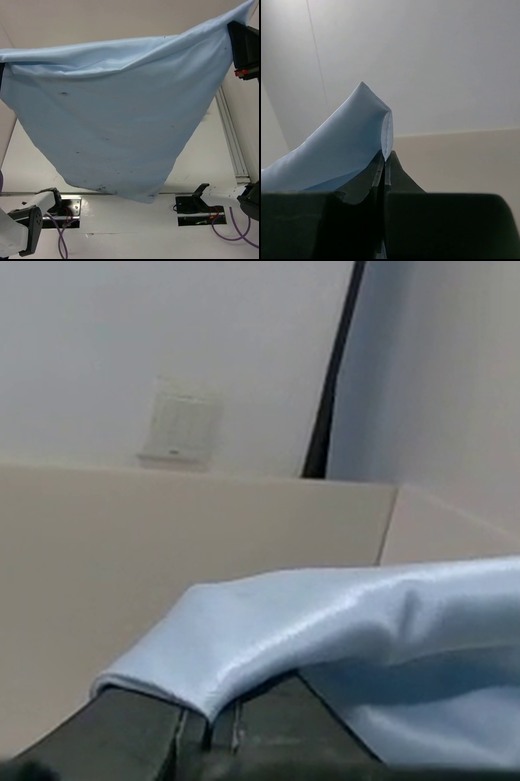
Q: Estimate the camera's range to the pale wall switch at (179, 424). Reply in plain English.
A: Estimated at 99.9 centimetres.
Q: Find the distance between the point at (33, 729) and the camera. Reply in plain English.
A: It's roughly 97.0 centimetres from the lens.
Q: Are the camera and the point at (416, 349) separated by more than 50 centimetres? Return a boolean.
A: True
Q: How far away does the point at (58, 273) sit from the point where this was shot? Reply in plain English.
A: It's roughly 85.1 centimetres from the lens.
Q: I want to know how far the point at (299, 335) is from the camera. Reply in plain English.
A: 105.4 centimetres, roughly.
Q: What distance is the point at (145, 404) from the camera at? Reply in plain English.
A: It's about 95.8 centimetres away.
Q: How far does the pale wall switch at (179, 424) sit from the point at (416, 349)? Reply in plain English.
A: Approximately 33.6 centimetres.
